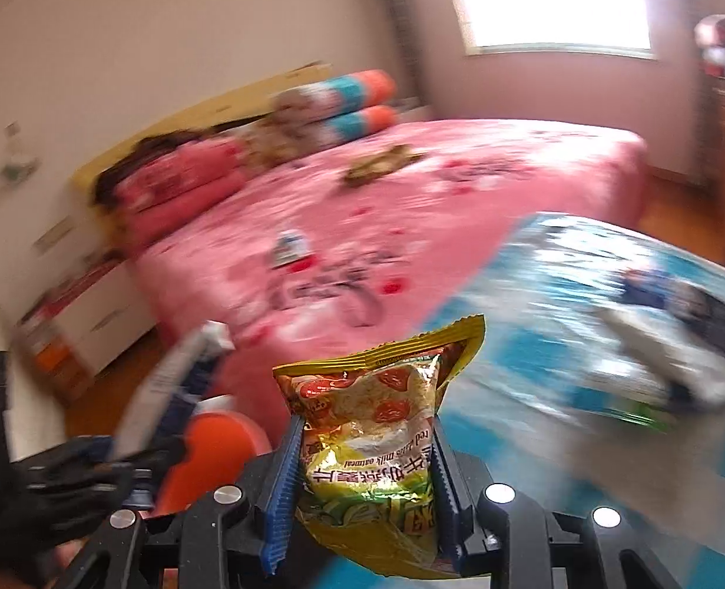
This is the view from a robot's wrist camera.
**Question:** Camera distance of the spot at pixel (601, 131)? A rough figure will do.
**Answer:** 121 cm

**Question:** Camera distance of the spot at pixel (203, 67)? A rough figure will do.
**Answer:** 186 cm

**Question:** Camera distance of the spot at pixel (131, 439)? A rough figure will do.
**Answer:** 19 cm

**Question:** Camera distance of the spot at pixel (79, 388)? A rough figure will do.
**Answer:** 148 cm

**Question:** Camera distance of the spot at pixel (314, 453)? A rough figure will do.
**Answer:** 10 cm

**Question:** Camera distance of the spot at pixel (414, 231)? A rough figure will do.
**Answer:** 76 cm

